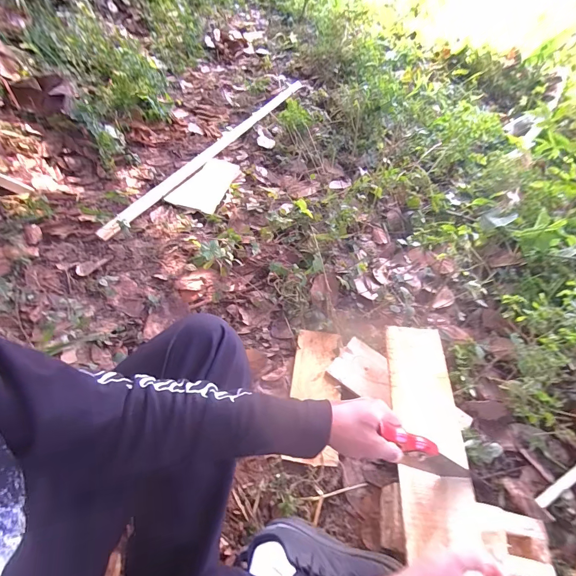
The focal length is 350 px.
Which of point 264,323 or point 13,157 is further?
point 13,157

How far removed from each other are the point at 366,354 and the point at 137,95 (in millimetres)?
1275

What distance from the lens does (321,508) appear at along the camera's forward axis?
0.636m

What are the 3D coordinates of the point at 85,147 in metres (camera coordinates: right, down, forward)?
(-0.712, -0.494, 1.230)

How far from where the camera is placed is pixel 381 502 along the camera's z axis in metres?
0.636

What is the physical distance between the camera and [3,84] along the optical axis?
120.5cm

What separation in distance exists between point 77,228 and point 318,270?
2.277 feet

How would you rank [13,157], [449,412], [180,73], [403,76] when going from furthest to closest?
[403,76] > [180,73] > [13,157] > [449,412]

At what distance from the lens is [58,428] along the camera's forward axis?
1.075 feet

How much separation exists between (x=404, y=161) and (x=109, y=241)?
1.052 m

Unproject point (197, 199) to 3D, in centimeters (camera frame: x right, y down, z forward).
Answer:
(-30.3, -29.7, 117.3)

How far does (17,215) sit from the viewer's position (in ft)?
3.257

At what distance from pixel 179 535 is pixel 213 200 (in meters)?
0.959

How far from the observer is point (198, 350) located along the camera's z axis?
48.5 cm

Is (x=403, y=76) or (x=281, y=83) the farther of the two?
(x=403, y=76)

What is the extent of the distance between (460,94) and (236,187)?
1.823 m

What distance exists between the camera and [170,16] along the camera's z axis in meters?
1.970

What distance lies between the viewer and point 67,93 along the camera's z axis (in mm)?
1241

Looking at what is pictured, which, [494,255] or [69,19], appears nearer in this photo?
[494,255]

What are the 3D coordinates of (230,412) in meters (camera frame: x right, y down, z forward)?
(-0.065, 0.139, 0.394)

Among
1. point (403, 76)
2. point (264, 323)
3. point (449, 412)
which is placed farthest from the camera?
point (403, 76)

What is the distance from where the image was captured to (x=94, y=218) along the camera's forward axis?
3.359 feet

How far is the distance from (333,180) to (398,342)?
0.768m
